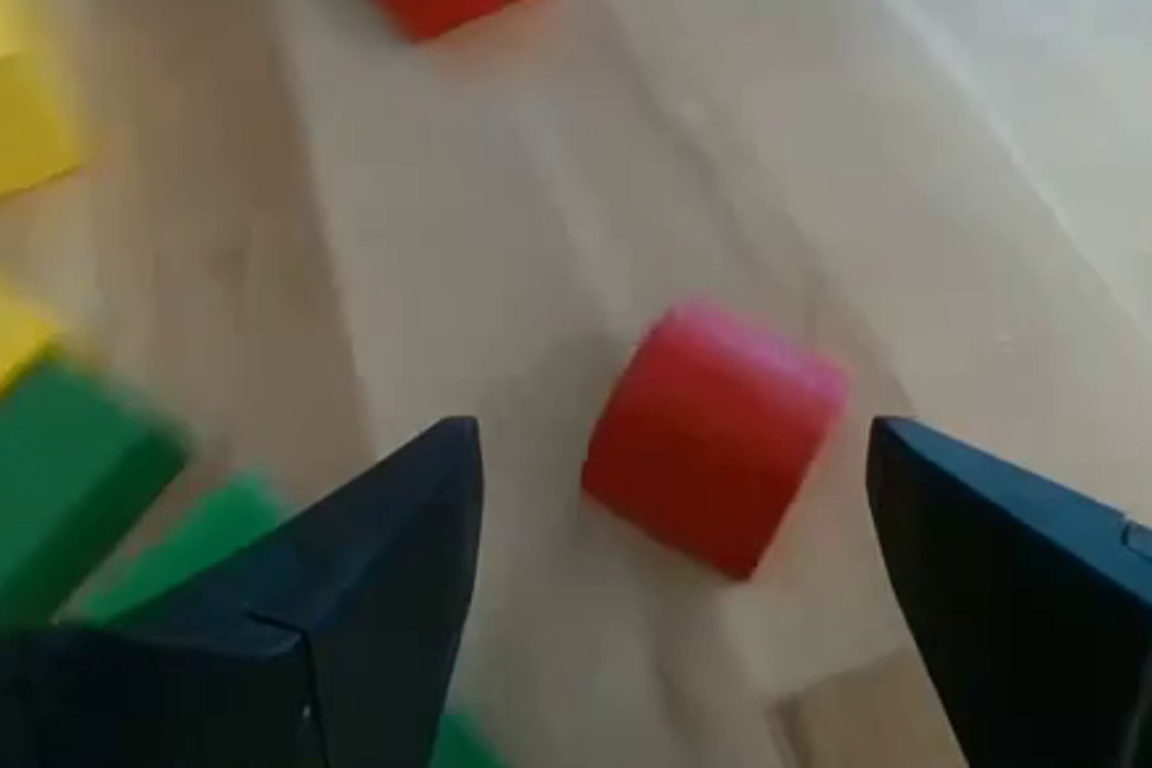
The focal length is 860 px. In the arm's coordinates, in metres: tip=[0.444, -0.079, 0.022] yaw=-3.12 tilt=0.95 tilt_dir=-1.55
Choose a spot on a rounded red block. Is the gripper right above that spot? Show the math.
Rounded red block: at (713, 435)
Spot straight below the gripper: (677, 498)
Error right in the picture ≈ 0.005 m
Error up in the picture ≈ 0.007 m
Picture right, in the arm's axes = (cos(yaw), sin(yaw)) = (cos(-3.12), sin(-3.12)) = (-1.000, -0.022)
Picture up, in the arm's axes = (-sin(yaw), cos(yaw)) = (0.022, -1.000)
Move = error right * picture right + error up * picture up = 0.005 * (-1.000, -0.022) + 0.007 * (0.022, -1.000) = (-0.005, -0.007) m
New position = tip + move = (0.444, -0.079) + (-0.005, -0.007) = (0.439, -0.086) m
Distance to move = sqrt((-0.005)^2 + (-0.007)^2) = 0.009 m
Lined up (within 0.02 m)? 0.009 < 0.02, so yes
